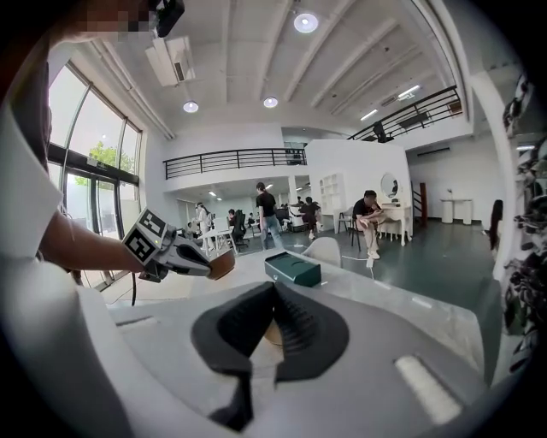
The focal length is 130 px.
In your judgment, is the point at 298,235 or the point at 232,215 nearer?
the point at 232,215

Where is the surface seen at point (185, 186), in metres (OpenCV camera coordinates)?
(-3.416, -1.214, 4.305)

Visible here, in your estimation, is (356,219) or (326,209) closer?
(356,219)

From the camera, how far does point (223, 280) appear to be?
23.73 inches

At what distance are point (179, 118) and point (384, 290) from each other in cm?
758.2

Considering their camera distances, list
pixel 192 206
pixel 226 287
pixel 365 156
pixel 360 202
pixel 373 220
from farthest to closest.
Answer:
pixel 192 206, pixel 365 156, pixel 360 202, pixel 373 220, pixel 226 287

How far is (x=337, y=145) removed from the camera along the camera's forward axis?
371.9 centimetres

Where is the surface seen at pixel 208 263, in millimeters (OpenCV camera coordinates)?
(-160, 112, 288)

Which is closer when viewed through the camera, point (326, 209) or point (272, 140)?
point (326, 209)

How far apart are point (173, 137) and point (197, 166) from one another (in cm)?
184.4

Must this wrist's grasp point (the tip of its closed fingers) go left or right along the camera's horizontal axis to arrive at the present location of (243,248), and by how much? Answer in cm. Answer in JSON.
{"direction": "left", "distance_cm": 91.5}

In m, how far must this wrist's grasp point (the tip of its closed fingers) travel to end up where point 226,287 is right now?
0.55

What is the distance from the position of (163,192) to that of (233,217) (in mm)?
3315

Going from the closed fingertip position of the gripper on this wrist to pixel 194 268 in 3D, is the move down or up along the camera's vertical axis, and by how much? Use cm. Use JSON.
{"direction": "down", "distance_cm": 5.8}

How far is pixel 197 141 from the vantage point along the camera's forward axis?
175.27 inches

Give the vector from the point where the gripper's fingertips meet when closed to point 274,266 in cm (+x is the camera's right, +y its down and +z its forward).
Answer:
(1.1, 17.1, 46.2)

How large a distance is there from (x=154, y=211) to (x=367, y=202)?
2.75 meters

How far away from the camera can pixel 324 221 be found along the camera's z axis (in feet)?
14.46

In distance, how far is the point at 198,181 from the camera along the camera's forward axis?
4.44 metres

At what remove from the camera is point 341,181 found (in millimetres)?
3840

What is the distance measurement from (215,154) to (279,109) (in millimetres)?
3823

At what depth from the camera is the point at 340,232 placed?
12.871 ft

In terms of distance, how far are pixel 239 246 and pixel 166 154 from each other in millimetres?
4968

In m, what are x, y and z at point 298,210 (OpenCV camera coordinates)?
(0.921, -0.250, 4.714)

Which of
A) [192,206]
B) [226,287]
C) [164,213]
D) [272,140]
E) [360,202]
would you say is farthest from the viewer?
[192,206]

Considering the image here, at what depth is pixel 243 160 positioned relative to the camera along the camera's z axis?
196.54 inches

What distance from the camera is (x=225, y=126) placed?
4.70 meters
